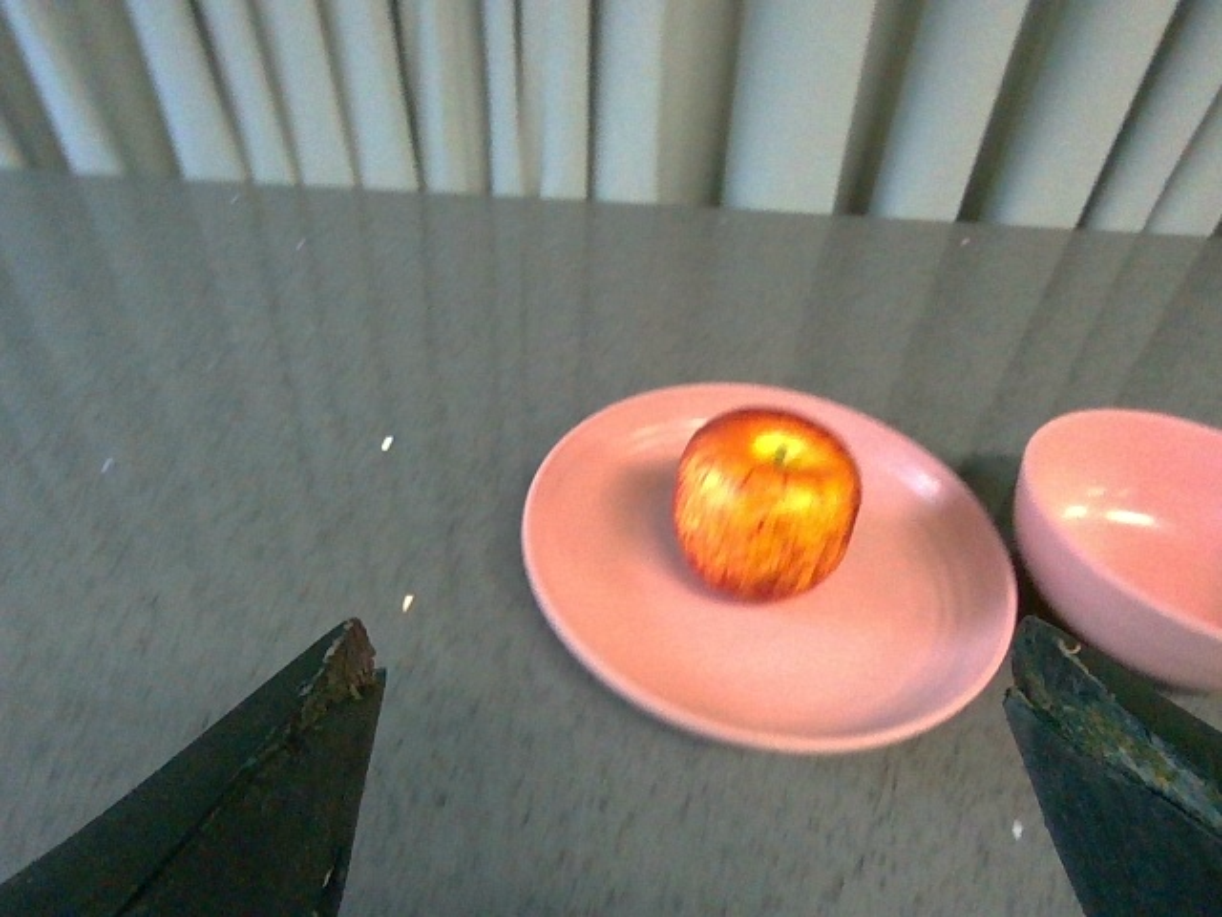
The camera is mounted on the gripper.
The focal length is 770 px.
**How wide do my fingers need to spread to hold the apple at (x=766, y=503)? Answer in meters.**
0.064 m

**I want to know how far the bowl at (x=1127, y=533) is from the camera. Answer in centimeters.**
34.4 cm

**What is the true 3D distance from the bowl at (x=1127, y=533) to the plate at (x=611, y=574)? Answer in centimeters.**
23.7 cm

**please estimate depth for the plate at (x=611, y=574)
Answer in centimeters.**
31.3 cm

